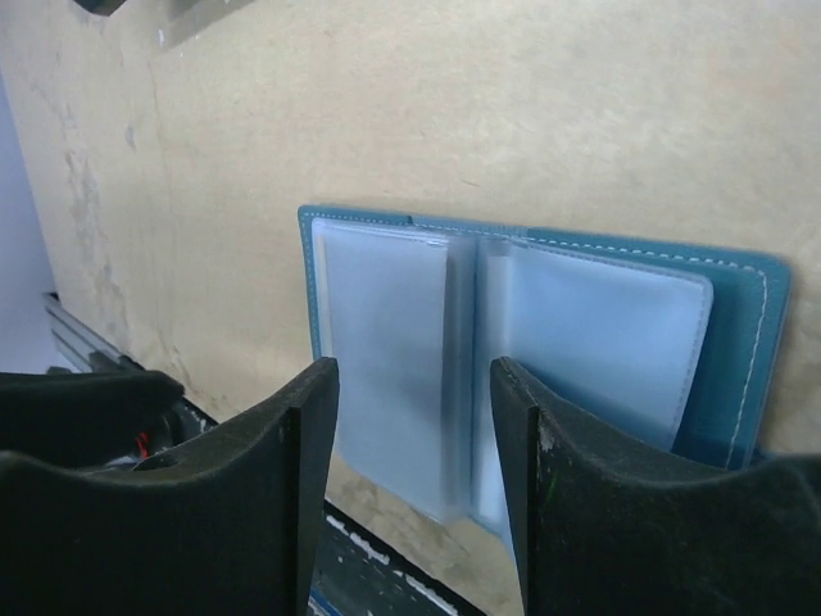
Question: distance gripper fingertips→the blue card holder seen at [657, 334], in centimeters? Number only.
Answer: 6.8

